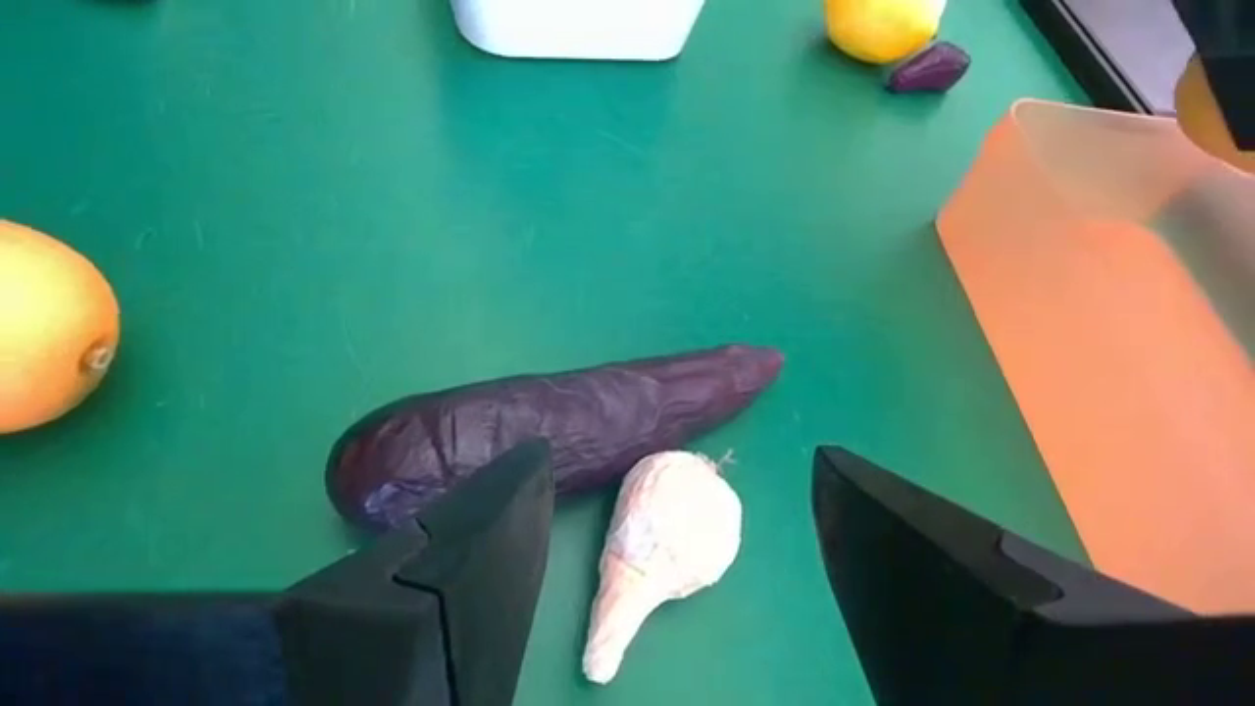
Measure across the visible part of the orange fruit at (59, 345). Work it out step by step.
Real size ≈ 4.6 cm
Endpoints: (59, 242), (59, 416)
Apparent size = 416 − 242 = 174 px
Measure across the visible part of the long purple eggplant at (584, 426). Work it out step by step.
Real size ≈ 14.3 cm
Endpoints: (326, 474), (760, 394)
Apparent size = √((760 − 326)² + (474 − 394)²) = 441 px
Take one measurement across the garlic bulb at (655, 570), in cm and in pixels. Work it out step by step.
Real size ≈ 3.2 cm
Endpoints: (603, 556), (709, 585)
Apparent size = √((709 − 603)² + (585 − 556)²) = 110 px
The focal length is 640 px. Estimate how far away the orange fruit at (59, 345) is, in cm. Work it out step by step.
Distance = focal length × real size / apparent size = 640 × 4.6 / 174 = 16.9 cm
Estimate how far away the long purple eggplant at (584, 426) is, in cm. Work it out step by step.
Distance = focal length × real size / apparent size = 640 × 14.3 / 441 = 20.8 cm
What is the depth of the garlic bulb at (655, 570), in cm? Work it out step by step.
Distance = focal length × real size / apparent size = 640 × 3.2 / 110 = 18.6 cm
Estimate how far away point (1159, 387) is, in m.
0.220
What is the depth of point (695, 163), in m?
0.308
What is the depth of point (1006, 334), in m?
0.283
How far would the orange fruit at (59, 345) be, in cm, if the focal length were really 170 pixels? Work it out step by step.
Distance = focal length × real size / apparent size = 170 × 4.6 / 174 = 4.5 cm
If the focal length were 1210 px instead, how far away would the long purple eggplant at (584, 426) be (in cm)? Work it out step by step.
Distance = focal length × real size / apparent size = 1210 × 14.3 / 441 = 39.2 cm
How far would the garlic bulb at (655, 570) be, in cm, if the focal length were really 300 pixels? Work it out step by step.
Distance = focal length × real size / apparent size = 300 × 3.2 / 110 = 8.7 cm
